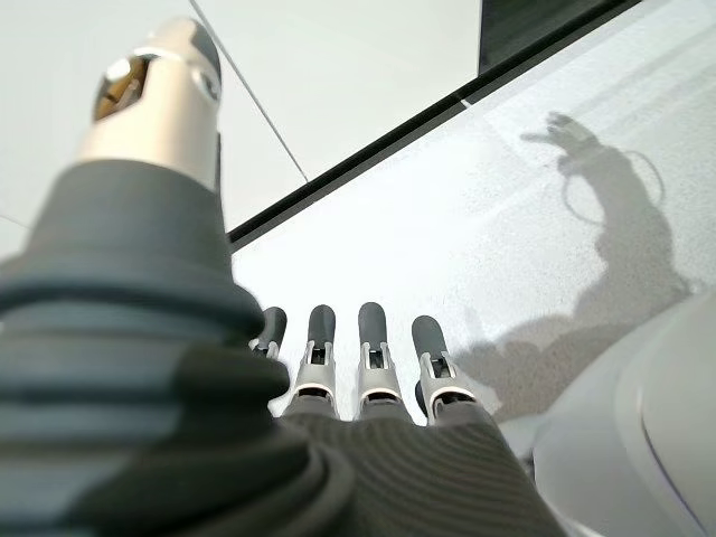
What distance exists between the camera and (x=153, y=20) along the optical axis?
397mm

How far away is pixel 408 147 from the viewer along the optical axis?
71.6 cm

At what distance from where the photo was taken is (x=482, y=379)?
0.524 m
